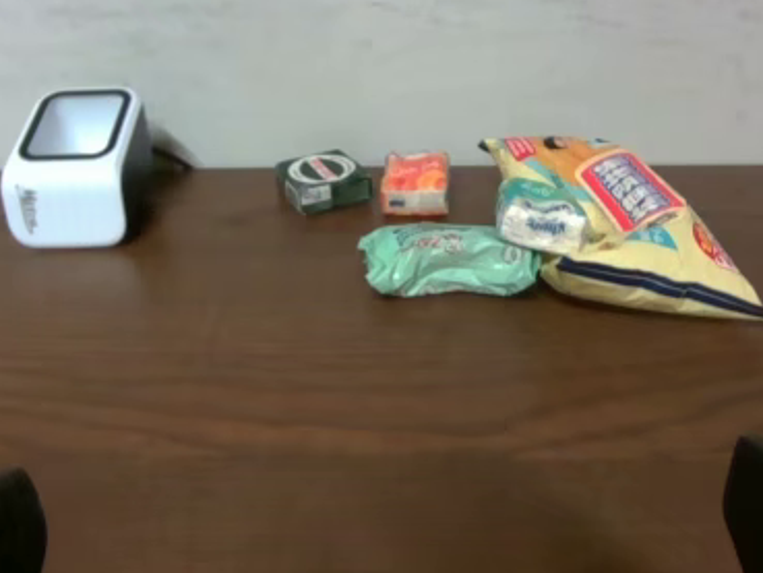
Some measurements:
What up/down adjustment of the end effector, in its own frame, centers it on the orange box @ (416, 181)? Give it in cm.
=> down by 7.7
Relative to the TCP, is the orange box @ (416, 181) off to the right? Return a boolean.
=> true
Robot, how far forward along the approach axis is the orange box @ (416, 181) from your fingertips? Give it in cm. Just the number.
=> 41.4
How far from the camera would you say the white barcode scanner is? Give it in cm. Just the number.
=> 46.6
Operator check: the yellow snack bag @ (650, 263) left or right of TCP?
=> right
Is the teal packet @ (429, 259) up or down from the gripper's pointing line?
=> down
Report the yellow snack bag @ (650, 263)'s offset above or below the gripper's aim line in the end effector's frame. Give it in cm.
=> down by 8.2
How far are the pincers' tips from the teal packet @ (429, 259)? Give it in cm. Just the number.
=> 32.4
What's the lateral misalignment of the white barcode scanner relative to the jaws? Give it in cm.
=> left by 20.5
